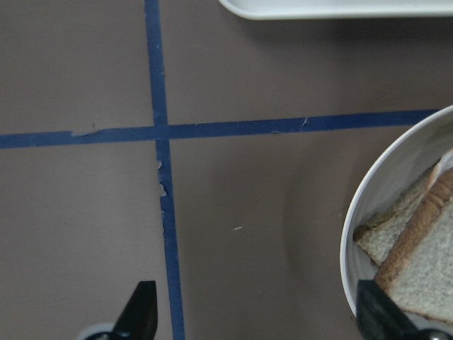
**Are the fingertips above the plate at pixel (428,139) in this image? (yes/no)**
no

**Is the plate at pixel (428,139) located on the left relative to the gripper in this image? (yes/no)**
no

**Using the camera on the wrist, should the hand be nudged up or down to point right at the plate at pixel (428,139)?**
up

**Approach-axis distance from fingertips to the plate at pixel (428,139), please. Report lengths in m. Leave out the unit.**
0.061

